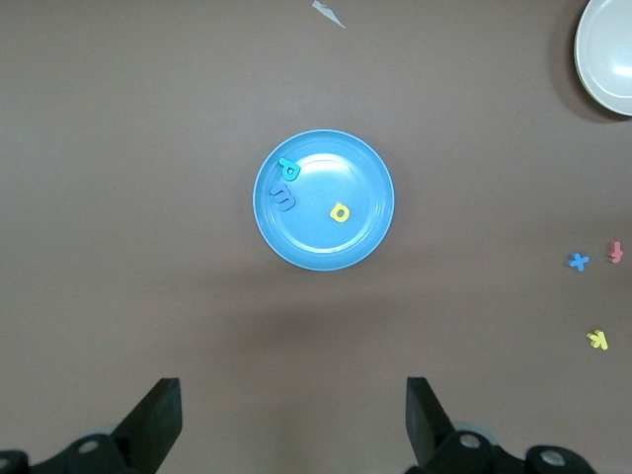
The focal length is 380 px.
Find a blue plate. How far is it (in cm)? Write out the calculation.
Pixel: (323, 197)
Edges: (323, 129), (323, 270)
Apparent size = 270 − 129 = 141 px
True size ≈ 19.6 cm
Depth = focal length × true size ÷ apparent size = 380 × 19.6 ÷ 141 = 52.8 cm
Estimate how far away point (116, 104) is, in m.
0.528
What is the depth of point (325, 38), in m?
0.524
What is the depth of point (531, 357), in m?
0.606
